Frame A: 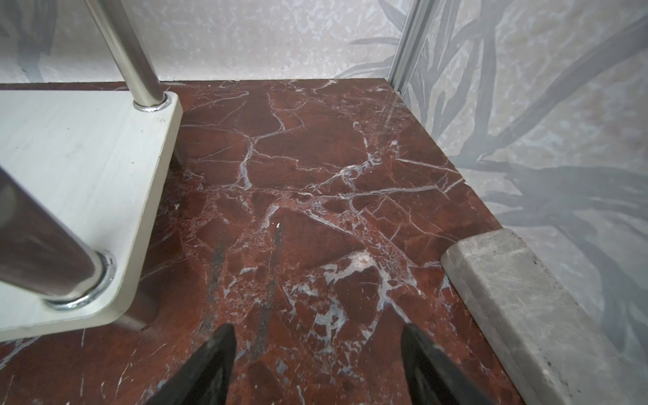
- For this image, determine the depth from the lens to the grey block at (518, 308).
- Roughly 16.7 cm
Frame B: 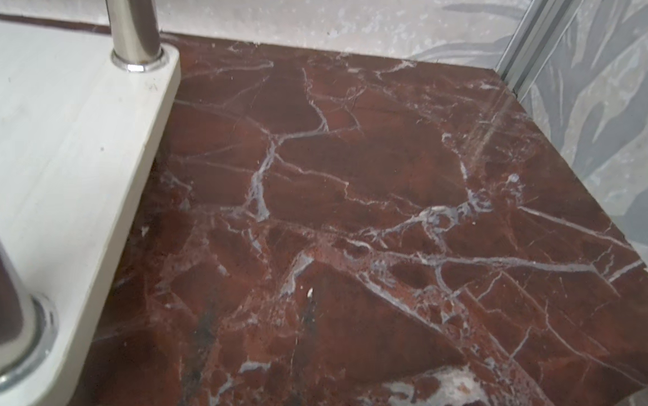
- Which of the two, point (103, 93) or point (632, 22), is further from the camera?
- Point (632, 22)
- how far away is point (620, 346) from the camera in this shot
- Roughly 23.0 cm
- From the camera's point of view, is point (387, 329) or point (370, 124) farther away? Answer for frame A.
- Point (370, 124)
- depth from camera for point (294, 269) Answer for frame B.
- Roughly 21.7 cm
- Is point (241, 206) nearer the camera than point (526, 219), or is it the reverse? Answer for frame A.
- Point (241, 206)
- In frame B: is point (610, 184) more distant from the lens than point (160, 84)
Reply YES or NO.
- YES
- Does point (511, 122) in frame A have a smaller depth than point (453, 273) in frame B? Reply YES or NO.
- NO
